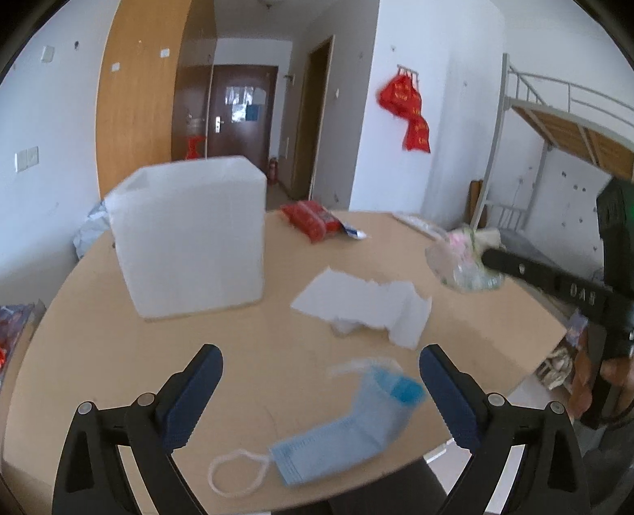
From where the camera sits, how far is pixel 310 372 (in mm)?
230

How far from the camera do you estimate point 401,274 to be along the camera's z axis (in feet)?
1.379

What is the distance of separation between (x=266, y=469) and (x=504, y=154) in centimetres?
274.5

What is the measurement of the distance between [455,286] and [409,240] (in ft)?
1.384

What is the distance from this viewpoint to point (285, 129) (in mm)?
3424

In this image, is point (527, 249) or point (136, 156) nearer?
point (136, 156)

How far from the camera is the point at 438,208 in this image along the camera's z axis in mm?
2130

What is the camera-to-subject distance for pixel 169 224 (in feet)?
0.711

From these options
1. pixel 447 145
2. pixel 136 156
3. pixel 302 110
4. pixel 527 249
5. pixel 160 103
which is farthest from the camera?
pixel 302 110

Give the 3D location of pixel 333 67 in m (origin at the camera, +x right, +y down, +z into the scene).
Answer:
(0.146, -1.749, 1.811)

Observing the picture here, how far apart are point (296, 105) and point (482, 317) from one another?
332.2 cm

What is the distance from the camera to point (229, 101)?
314.9 cm

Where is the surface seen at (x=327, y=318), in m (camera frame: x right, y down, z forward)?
(0.013, 0.075, 0.303)

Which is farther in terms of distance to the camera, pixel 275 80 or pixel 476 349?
pixel 275 80

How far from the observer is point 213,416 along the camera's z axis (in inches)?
6.74

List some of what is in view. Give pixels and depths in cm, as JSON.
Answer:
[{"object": "face mask", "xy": [347, 435], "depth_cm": 16.2}, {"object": "door", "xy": [241, 114], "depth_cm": 331.7}]

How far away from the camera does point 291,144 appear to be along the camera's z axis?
3132 mm

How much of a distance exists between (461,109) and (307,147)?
1.815m
